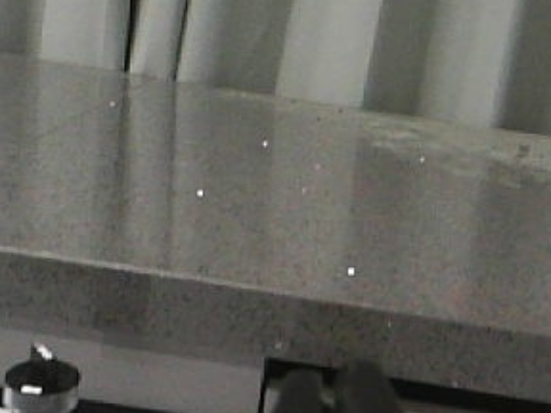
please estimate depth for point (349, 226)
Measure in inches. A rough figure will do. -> Approximately 25 in.
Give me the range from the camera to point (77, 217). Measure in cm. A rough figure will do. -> Approximately 60 cm.
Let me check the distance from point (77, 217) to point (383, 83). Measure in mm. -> Approximately 622 mm.
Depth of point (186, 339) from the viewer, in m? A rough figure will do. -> Approximately 0.52 m.
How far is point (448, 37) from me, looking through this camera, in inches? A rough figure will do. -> Approximately 45 in.
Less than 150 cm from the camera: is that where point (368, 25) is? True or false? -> True.
